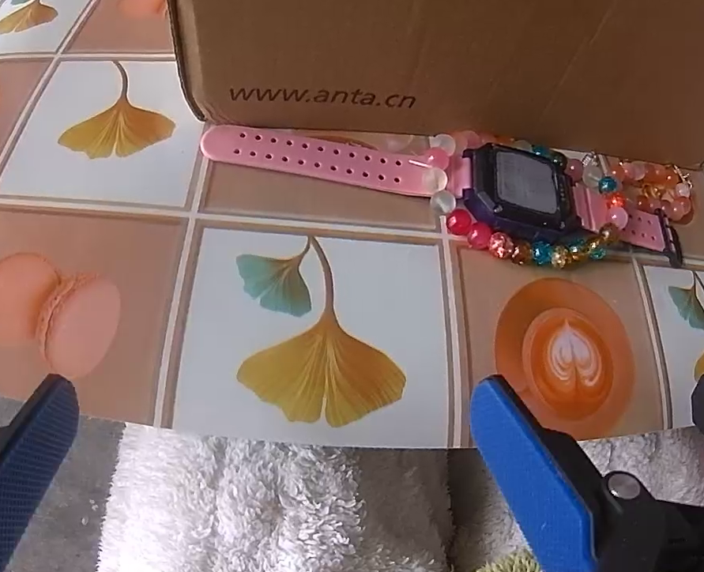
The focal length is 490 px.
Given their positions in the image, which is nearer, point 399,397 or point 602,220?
point 399,397

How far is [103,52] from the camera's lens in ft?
0.699

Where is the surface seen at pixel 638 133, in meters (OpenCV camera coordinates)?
(0.154, -0.074, 0.216)

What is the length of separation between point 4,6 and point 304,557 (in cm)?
37.0

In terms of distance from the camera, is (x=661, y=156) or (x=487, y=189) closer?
(x=487, y=189)

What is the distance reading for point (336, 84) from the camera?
181 mm

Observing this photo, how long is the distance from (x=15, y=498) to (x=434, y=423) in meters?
0.129

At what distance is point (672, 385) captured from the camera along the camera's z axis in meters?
0.184

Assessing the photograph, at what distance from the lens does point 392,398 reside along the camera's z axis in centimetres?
16.3

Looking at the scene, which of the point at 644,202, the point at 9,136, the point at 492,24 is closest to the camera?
the point at 492,24

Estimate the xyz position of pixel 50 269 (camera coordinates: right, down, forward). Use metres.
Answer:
(-0.113, -0.005, 0.159)

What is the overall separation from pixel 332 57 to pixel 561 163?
0.121m

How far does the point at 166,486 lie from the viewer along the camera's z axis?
0.584ft

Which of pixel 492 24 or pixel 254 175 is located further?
pixel 254 175

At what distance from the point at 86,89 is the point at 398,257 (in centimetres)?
17.0

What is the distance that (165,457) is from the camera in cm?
18.3

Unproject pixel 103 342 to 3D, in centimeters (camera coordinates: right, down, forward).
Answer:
(-8.5, 2.1, 15.3)

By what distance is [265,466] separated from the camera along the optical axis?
18.0 cm

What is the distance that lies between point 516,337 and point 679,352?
0.094m

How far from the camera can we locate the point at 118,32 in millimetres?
222

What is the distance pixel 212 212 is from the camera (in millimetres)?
182

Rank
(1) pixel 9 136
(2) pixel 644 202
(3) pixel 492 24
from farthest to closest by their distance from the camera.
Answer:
1. (2) pixel 644 202
2. (1) pixel 9 136
3. (3) pixel 492 24

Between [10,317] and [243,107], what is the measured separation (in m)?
0.126
